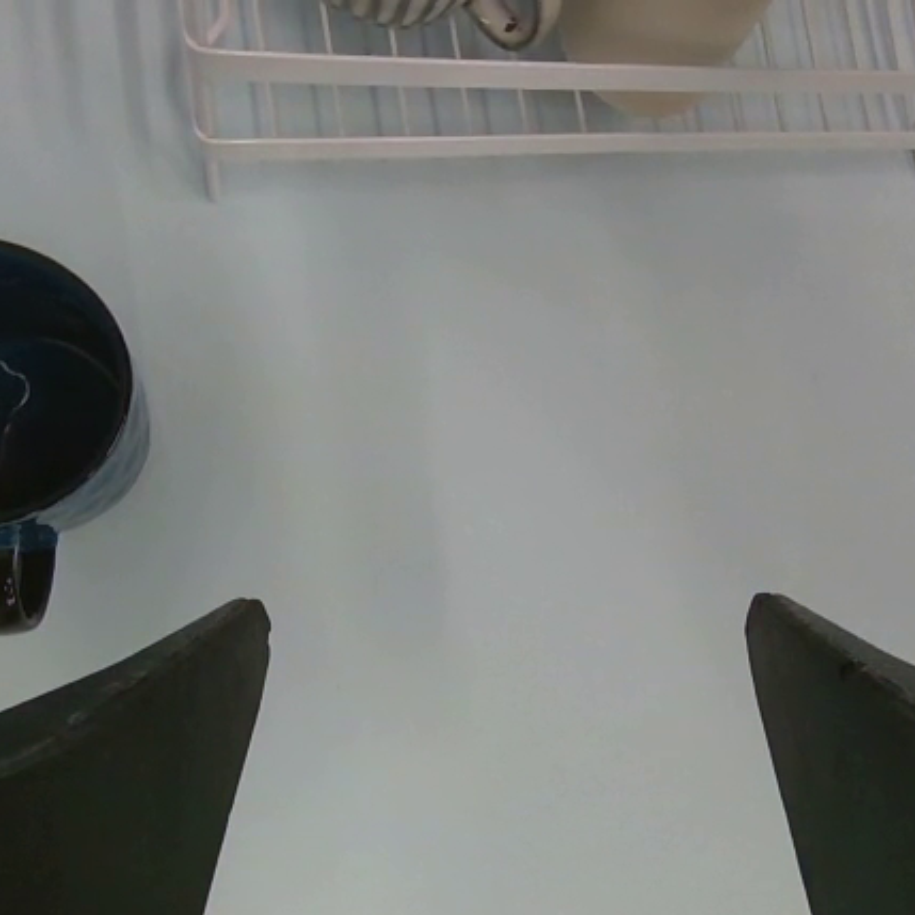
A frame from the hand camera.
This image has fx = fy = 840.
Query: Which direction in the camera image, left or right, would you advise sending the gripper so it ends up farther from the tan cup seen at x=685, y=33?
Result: left
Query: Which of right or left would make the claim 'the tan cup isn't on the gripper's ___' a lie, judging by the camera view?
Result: right
